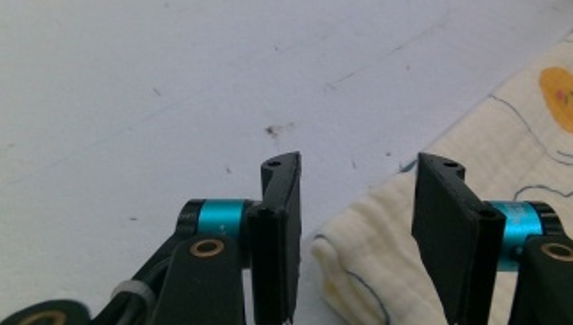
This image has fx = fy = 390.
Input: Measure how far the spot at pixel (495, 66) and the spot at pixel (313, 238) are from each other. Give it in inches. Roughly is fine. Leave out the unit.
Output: 6
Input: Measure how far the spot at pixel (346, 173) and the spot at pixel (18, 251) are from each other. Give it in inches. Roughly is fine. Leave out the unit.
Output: 5
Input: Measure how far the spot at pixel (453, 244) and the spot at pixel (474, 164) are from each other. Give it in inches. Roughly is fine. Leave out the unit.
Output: 4
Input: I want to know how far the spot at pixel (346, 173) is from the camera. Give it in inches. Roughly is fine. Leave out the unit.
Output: 6
